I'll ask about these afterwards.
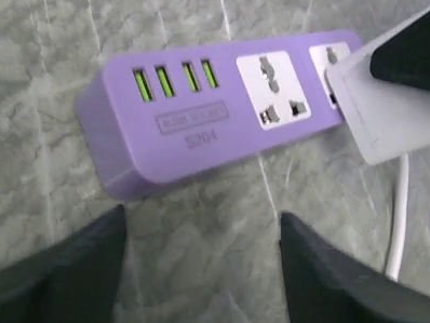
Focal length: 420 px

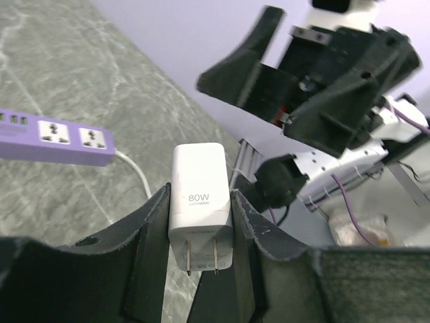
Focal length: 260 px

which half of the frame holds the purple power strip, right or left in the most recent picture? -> left
